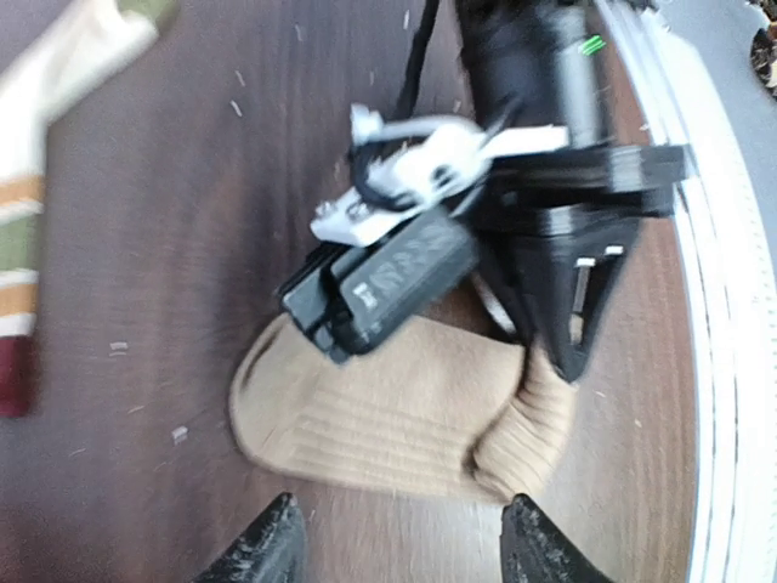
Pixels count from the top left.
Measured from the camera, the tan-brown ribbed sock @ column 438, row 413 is 0.174 m away.
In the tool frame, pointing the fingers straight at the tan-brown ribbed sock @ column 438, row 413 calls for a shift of 0.016 m right and 0.029 m down.
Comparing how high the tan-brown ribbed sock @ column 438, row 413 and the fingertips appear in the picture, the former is higher.
